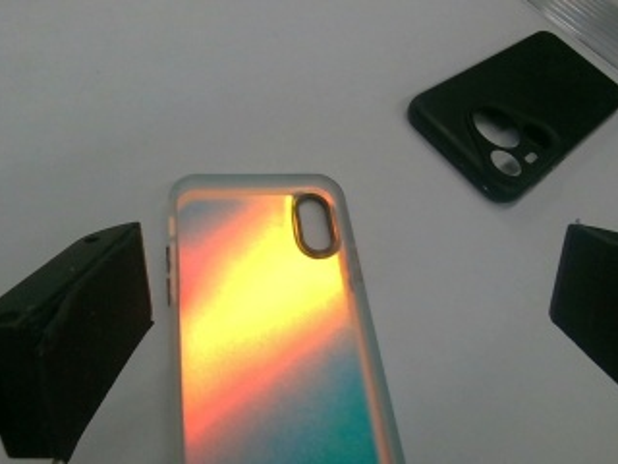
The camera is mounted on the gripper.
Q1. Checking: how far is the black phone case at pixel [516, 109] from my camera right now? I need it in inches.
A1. Approximately 9.7 inches.

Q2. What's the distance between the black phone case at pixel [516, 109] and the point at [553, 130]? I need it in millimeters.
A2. Approximately 24 millimeters.

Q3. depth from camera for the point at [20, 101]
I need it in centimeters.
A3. Approximately 18.2 centimeters.

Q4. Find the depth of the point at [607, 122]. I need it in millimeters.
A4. Approximately 281 millimeters.

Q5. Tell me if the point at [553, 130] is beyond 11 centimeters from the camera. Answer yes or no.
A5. Yes.

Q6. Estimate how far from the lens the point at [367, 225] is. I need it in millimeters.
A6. Approximately 194 millimeters.

